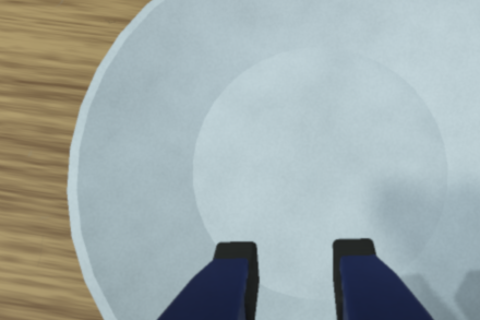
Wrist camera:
Question: The plate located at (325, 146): still ahead of the fingertips after they advance 5 inches in the direction they face? Write 1 for yes and 0 for no.
Answer: 0

Question: Left or right: which way must the jaws travel to line up with the plate?
Answer: right

